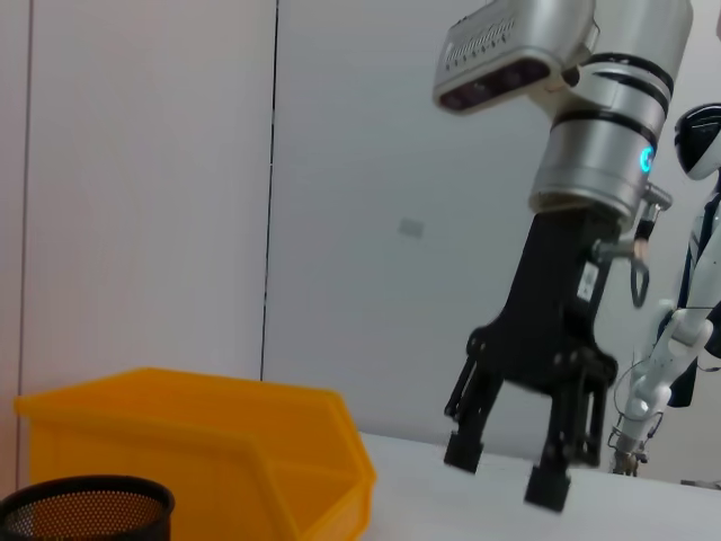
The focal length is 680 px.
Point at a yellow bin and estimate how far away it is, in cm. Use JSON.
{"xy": [193, 452], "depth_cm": 41.4}
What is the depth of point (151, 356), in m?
0.69
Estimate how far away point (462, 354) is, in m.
0.82
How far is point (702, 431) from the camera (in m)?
2.25
